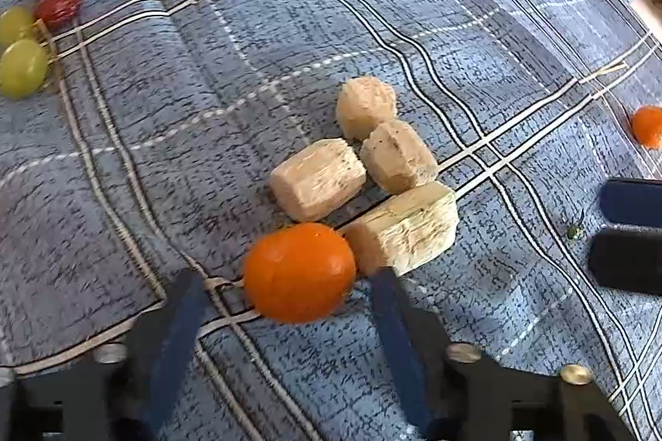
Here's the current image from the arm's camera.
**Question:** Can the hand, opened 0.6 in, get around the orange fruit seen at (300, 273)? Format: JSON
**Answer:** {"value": false}

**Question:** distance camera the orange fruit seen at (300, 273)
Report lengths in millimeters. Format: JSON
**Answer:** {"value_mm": 111}

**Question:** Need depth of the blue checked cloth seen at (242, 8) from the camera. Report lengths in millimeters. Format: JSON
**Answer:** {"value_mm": 195}

